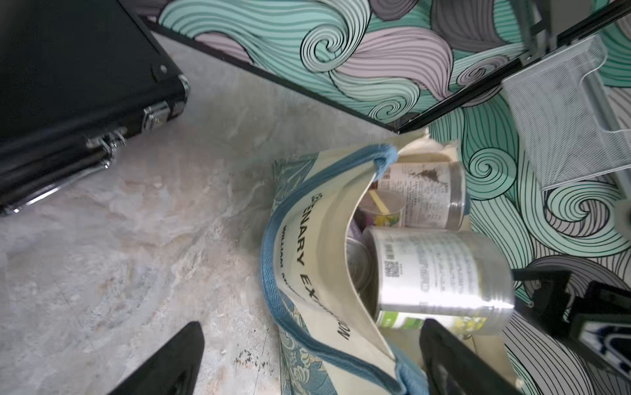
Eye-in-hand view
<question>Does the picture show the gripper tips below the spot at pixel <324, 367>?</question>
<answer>No.</answer>
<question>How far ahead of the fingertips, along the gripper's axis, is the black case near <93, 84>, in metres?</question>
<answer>Roughly 0.160 m ahead of the tips.</answer>
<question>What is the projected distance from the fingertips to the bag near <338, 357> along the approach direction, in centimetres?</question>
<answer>It's 4.1 cm.</answer>
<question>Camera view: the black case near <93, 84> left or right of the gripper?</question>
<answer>The black case near <93, 84>? left.</answer>
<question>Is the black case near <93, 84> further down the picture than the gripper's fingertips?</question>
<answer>No.</answer>
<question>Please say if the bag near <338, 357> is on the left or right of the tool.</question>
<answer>I'd say right.</answer>
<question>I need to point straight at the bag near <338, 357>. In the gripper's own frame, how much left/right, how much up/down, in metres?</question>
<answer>The gripper should go 0.022 m to the right and 0.093 m down.</answer>
